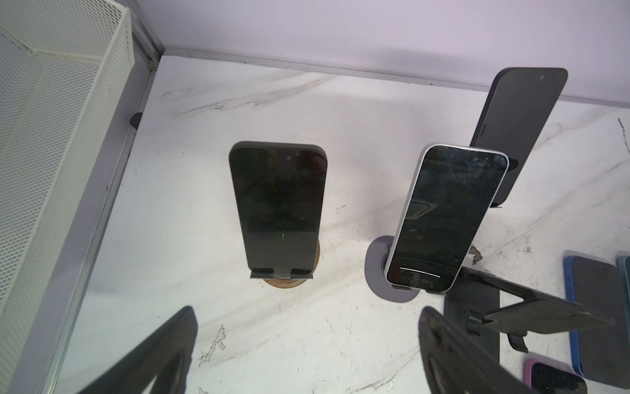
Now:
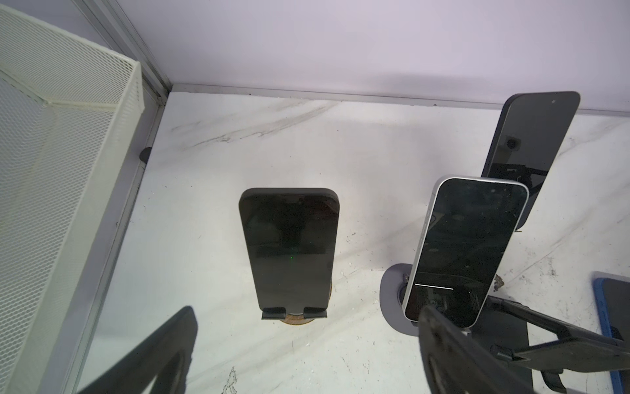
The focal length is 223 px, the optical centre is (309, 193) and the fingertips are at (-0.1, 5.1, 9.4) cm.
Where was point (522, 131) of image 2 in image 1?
[509, 107]
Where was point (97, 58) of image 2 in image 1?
[85, 3]
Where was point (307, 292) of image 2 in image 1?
[294, 253]
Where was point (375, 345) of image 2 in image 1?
[358, 309]
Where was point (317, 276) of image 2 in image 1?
[304, 237]
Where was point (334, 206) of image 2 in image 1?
[322, 162]
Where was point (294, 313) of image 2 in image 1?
[282, 277]
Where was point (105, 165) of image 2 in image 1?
[94, 113]
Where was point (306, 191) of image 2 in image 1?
[295, 146]
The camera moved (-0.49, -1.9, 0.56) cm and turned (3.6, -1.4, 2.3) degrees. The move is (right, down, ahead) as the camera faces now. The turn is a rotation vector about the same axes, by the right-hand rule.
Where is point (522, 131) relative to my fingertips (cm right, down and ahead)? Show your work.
In image 1: (509, 107)
Lens distortion: small
With the camera's turn undone = (509, 107) rotated by (-3.6, 1.4, -2.3) degrees = (511, 113)
Parallax in y = 113 - 131 = -18 px
Pixels from centre = 113 - 193 = -80 px
Depth = (focal length · move down - pixels from centre · move ahead) / parallax = (223 · (-1.9) - (-80) · 0.56) / (-18) = (-423.7 - (-44.8)) / (-18) = -378.9 / (-18) = 21.0 cm
Right of the camera ≈ 20.2 cm
Down from the camera ≈ -5.5 cm
Offset = (right, down, depth) - fingertips = (20.2, -5.5, 21.0) - (-0.1, 5.1, 9.4) = (20.3, -10.6, 11.6) cm
Between the fingers? no
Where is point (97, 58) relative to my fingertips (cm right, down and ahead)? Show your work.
In image 1: (85, 3)
Lens distortion: small, but non-square pixels can throw off triangulation
Estimated depth ≈ 18.0 cm
Right of the camera ≈ -17.2 cm
Down from the camera ≈ -10.2 cm
Offset = (right, down, depth) - fingertips = (-17.2, -10.2, 18.0) - (-0.1, 5.1, 9.4) = (-17.1, -15.3, 8.6) cm
Between the fingers? no
